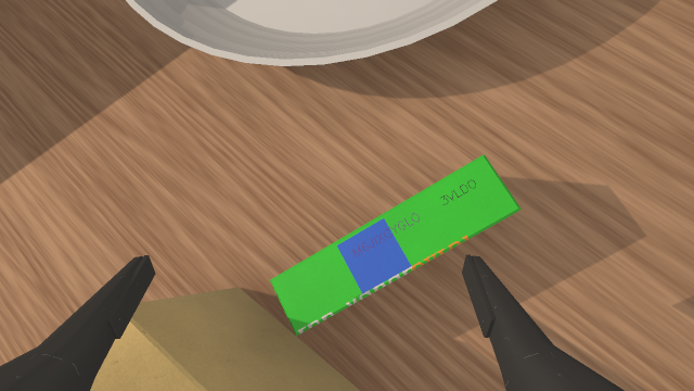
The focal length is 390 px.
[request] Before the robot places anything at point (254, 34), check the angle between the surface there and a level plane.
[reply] 41 degrees
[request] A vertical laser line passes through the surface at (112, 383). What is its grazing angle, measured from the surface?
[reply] 90 degrees
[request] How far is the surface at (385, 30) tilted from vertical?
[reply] 49 degrees
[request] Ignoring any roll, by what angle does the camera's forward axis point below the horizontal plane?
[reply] 75 degrees
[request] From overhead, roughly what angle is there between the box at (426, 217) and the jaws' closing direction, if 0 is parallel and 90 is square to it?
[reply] 29 degrees
